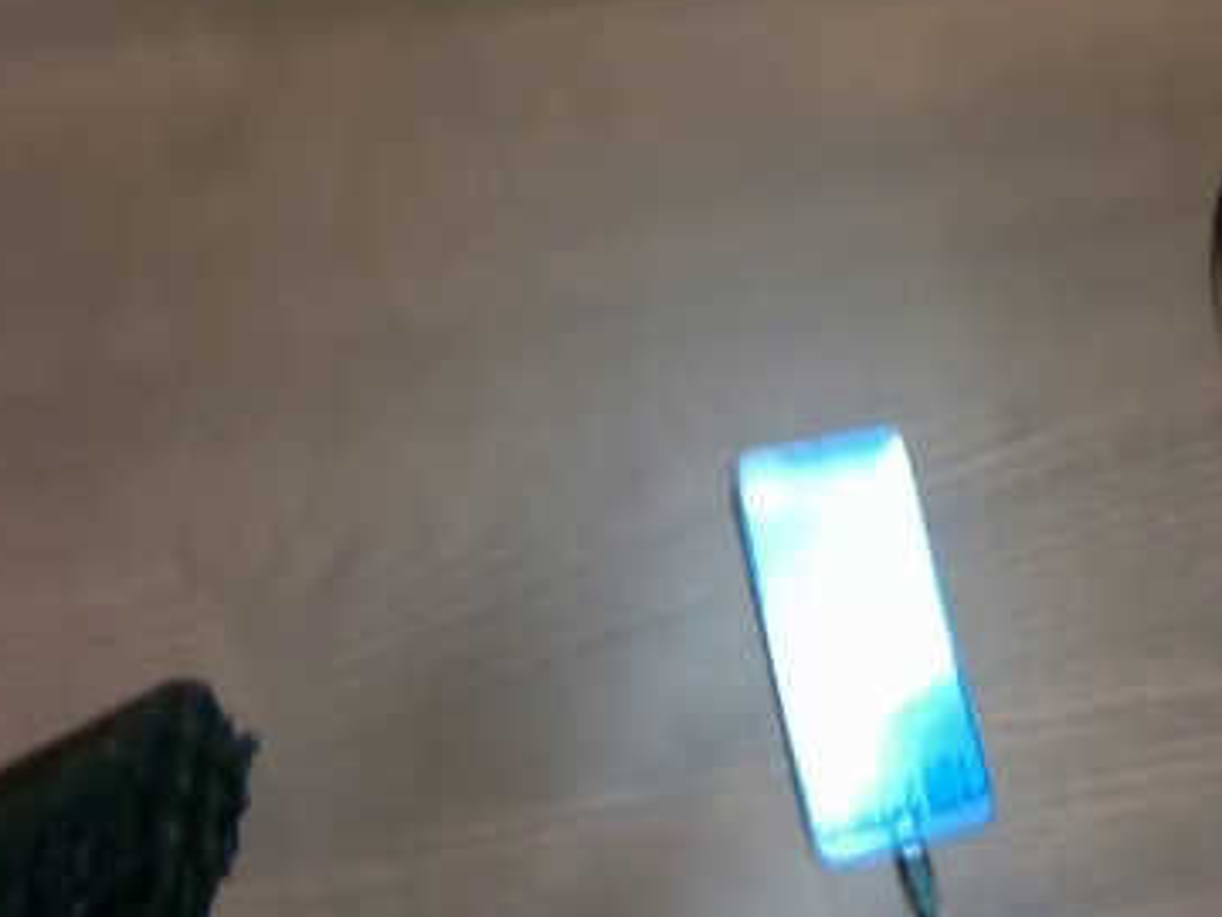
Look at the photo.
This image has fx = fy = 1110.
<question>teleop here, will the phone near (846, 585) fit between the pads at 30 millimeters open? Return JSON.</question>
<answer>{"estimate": false}</answer>
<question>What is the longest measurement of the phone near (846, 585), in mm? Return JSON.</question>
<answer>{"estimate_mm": 166}</answer>
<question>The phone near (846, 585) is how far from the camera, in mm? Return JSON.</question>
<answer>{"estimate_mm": 461}</answer>
